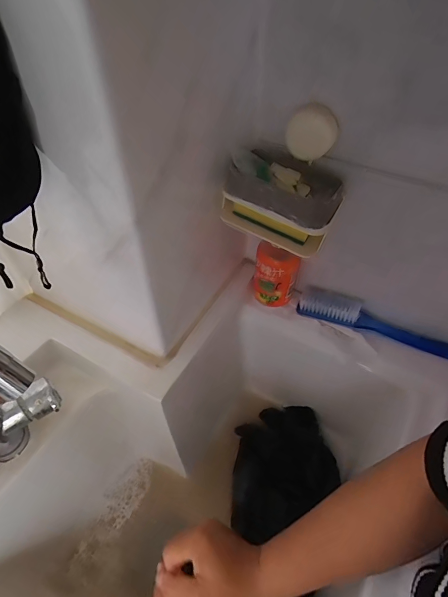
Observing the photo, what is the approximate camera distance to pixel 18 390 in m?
0.214

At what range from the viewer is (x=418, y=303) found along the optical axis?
49.0cm

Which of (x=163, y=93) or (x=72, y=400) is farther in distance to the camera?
(x=72, y=400)

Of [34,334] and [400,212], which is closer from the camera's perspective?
[400,212]

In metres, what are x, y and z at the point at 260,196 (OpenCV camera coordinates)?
(0.039, -0.109, 0.374)

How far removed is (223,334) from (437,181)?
36.2 centimetres

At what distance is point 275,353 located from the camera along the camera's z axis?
0.576 metres

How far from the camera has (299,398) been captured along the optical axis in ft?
2.005

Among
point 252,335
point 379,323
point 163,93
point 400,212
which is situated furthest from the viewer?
point 252,335

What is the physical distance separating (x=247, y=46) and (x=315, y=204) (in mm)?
191

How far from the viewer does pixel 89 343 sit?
49.0 centimetres

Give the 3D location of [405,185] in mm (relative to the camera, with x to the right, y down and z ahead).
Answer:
(201, -125, 388)

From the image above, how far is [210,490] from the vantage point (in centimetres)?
55.0

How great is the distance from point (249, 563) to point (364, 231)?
0.392 m

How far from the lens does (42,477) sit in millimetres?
460

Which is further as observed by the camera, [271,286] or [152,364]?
[271,286]

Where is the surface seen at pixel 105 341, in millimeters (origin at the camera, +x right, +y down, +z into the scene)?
(-167, 60, 491)

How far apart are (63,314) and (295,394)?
40.2cm

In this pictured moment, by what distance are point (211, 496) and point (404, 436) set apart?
0.299 meters

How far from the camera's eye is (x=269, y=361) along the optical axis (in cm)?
59.6

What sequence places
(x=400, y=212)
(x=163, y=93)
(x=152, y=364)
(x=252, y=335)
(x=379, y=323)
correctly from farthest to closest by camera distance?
1. (x=252, y=335)
2. (x=379, y=323)
3. (x=152, y=364)
4. (x=400, y=212)
5. (x=163, y=93)

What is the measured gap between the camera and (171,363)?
1.538 ft

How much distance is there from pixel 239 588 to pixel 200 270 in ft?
1.444
